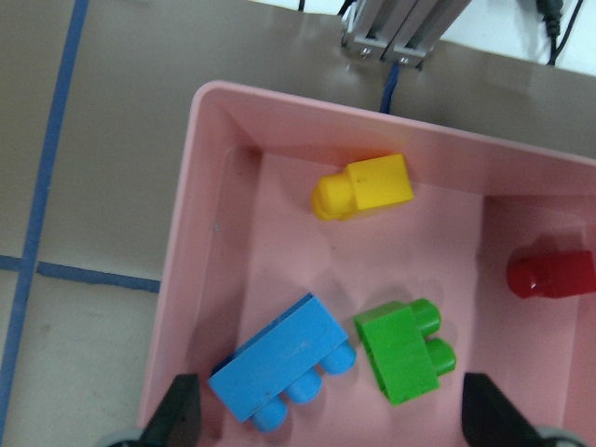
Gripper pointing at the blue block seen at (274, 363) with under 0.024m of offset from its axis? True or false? false
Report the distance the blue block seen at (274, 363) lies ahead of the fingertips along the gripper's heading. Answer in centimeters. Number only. 12.7
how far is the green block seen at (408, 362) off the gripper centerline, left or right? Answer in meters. right by 0.061
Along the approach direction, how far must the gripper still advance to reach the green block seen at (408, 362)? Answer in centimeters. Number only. 13.4
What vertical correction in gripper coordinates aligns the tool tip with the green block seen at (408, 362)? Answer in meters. down by 0.053
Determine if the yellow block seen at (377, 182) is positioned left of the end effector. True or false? false
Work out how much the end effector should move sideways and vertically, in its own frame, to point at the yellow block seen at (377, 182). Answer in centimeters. right by 3.8 and up by 7.1
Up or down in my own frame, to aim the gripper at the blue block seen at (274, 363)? down
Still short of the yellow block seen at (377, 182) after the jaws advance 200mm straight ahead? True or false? false
